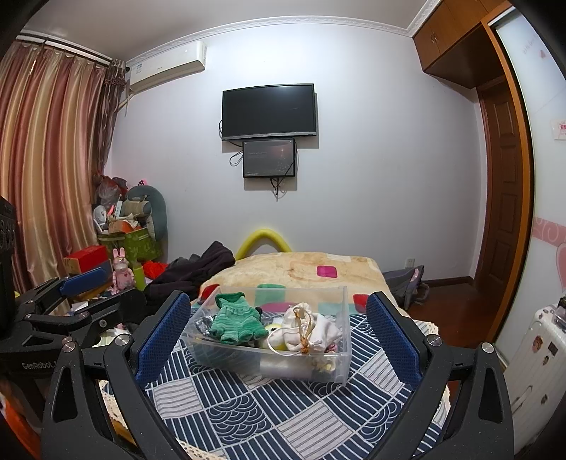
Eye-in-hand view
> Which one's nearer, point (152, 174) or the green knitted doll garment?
the green knitted doll garment
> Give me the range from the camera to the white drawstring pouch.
about 0.27 m
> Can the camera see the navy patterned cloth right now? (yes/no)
yes
